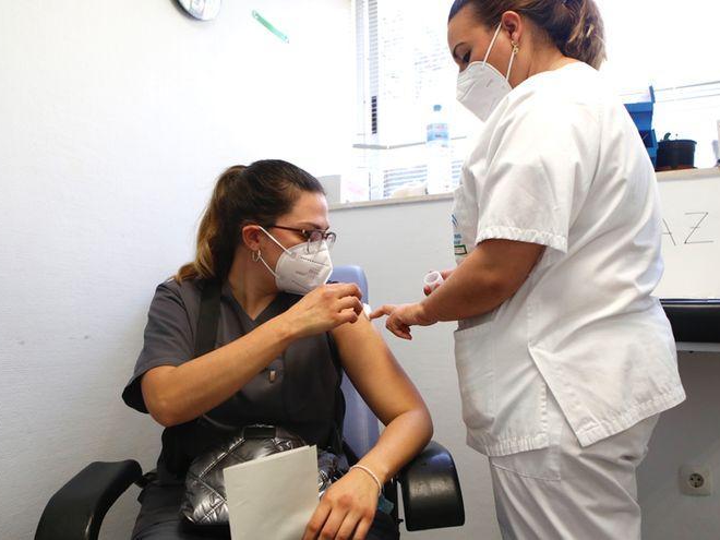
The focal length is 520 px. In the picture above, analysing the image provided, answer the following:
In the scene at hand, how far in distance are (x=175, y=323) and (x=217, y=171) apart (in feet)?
2.75

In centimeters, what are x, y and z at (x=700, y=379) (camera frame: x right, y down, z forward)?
(103, 33, 156)

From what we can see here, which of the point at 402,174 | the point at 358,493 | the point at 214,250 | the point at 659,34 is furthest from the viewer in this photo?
the point at 402,174

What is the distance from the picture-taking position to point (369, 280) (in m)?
1.89

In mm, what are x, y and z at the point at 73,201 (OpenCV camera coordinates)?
(-712, -171, 1293)

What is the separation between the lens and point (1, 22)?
114 cm

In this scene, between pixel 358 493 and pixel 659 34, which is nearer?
pixel 358 493

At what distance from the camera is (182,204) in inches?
64.6

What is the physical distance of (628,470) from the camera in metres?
0.84

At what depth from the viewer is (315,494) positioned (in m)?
0.84

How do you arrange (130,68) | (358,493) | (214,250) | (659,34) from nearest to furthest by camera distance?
1. (358,493)
2. (214,250)
3. (130,68)
4. (659,34)

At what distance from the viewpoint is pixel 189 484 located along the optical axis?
3.04 feet

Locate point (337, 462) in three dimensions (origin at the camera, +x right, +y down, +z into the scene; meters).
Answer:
(-0.05, 0.39, 1.05)

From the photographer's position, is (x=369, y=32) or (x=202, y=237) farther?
(x=369, y=32)

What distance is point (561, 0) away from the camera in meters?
0.95

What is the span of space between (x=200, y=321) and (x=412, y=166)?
1529mm

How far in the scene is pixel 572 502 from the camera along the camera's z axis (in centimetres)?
80

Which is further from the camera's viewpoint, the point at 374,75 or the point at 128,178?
the point at 374,75

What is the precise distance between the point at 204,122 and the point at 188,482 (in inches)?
47.0

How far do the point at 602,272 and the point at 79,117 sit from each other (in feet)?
4.13

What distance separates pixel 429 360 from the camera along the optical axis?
1780mm

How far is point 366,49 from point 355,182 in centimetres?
85

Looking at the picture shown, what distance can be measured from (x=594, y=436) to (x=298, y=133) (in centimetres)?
177
